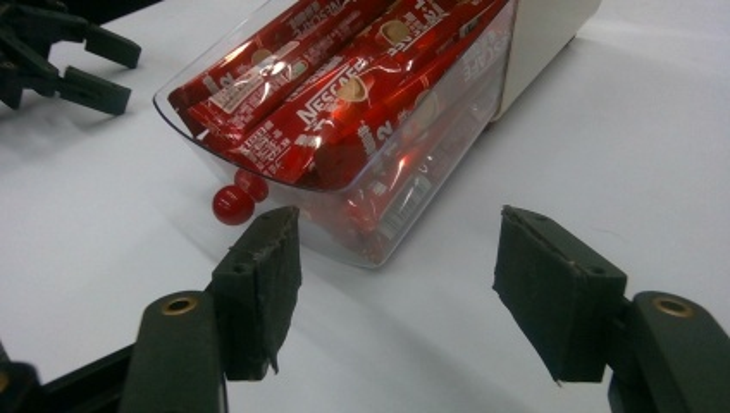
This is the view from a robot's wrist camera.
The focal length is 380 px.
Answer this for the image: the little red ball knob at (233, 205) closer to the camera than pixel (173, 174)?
yes
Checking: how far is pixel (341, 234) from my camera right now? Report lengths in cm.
15.2
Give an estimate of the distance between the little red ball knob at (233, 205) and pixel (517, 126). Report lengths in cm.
16.7
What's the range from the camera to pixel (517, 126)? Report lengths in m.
0.223
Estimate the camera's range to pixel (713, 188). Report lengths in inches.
6.9
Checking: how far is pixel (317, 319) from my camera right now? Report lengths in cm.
15.4
